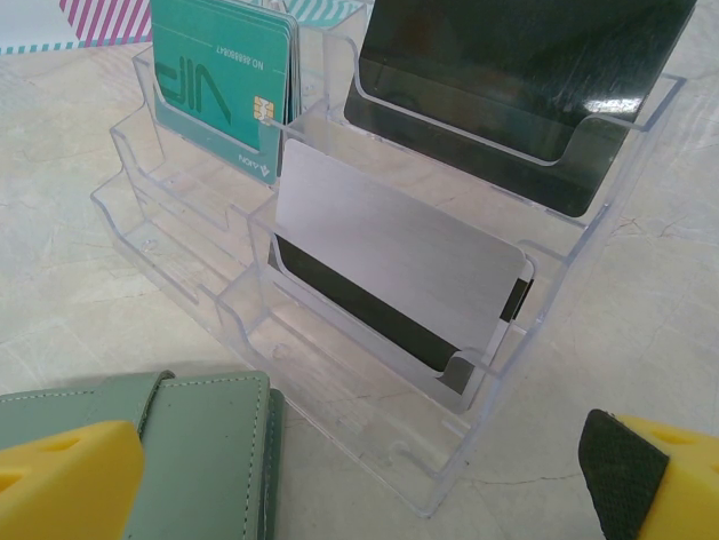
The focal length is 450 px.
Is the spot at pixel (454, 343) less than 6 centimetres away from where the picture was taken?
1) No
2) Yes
1
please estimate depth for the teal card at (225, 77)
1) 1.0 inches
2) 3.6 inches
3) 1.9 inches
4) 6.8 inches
4
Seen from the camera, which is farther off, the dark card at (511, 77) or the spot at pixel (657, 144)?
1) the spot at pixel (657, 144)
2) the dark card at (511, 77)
1
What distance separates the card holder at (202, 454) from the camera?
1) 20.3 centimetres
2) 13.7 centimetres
2
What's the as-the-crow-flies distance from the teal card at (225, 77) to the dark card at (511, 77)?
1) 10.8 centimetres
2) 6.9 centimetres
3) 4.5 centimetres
1
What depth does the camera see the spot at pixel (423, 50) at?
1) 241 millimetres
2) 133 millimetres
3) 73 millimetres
2
